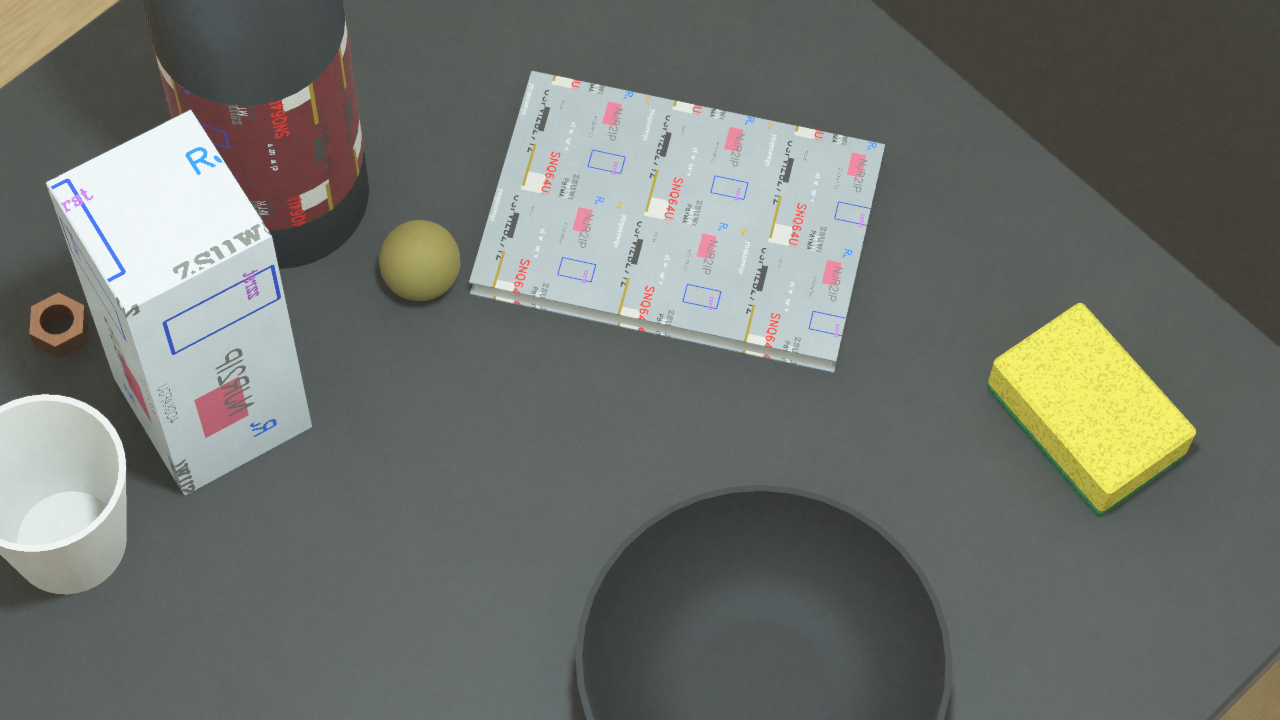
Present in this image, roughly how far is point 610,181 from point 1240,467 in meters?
0.34

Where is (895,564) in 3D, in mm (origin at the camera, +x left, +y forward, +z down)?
(-118, 1289, 94)

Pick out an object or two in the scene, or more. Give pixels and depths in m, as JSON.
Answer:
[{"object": "sponge", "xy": [1090, 409], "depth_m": 1.331}, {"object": "nut", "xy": [52, 312], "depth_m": 1.372}]

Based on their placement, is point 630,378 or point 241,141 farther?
point 630,378

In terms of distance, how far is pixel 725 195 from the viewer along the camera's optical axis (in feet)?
4.59

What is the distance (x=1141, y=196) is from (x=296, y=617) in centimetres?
83.7

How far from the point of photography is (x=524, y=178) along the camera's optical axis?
140.2 cm

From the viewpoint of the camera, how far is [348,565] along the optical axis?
1323 millimetres

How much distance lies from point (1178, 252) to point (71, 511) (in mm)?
904

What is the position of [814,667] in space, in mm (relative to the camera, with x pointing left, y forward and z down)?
(-81, 1300, 143)

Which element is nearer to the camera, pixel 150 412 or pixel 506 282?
pixel 150 412

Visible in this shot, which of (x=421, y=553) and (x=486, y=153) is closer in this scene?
(x=421, y=553)

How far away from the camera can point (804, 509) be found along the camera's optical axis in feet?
4.26

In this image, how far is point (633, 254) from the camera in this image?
1.38 metres

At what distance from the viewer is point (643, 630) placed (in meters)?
1.30

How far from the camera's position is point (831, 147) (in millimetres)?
1413

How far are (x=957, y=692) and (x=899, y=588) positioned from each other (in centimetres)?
5.7

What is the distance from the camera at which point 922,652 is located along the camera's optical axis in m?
1.28
